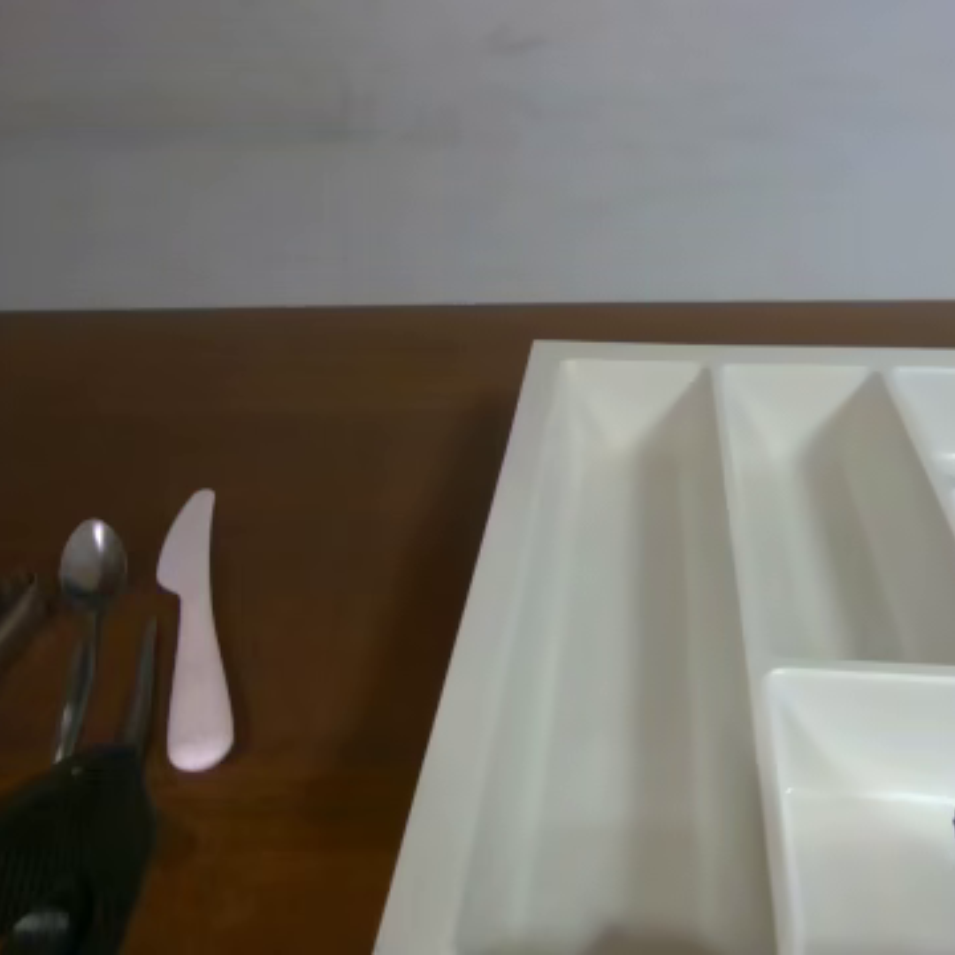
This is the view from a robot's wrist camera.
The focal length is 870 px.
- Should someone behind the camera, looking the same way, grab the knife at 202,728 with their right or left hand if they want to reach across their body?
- Right
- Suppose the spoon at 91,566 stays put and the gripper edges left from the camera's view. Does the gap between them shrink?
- Yes
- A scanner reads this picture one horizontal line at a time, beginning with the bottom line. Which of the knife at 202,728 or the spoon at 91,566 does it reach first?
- The knife
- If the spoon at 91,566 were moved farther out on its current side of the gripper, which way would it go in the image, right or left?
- Left
